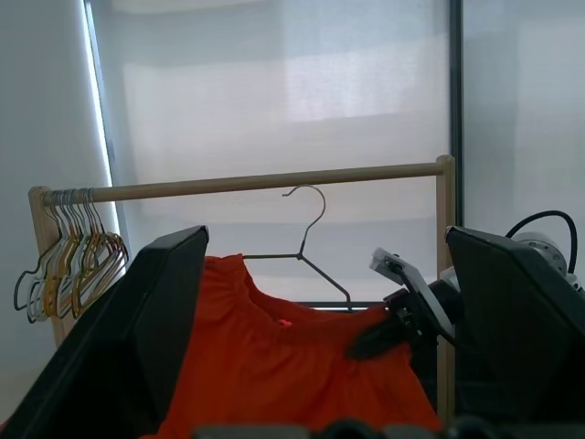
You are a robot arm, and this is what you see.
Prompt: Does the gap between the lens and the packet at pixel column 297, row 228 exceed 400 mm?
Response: I can't spot any packet.

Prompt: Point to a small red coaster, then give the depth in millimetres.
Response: There isn't a small red coaster in this view.

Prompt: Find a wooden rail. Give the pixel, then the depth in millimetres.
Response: column 256, row 181, 674 mm

